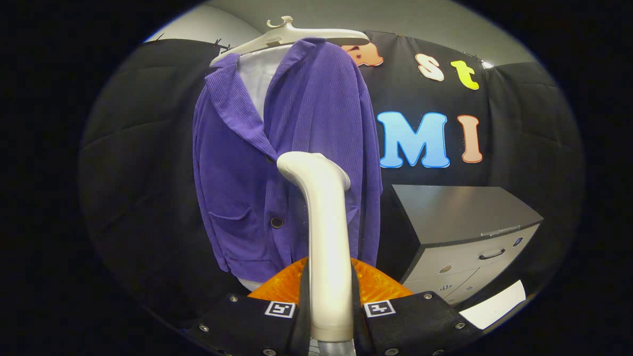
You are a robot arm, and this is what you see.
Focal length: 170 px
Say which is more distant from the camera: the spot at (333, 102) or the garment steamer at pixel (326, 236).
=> the spot at (333, 102)
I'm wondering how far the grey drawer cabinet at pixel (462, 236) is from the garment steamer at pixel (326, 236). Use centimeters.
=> 30.9 centimeters
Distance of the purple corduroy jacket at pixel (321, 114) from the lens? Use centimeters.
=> 25.1 centimeters
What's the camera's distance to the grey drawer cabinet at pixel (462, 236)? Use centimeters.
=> 23.1 centimeters
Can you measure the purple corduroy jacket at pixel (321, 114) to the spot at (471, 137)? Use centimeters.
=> 90.5 centimeters
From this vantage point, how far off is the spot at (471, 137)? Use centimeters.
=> 63.0 centimeters
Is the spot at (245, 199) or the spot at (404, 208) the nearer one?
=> the spot at (245, 199)
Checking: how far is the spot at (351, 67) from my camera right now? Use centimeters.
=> 23.4 centimeters
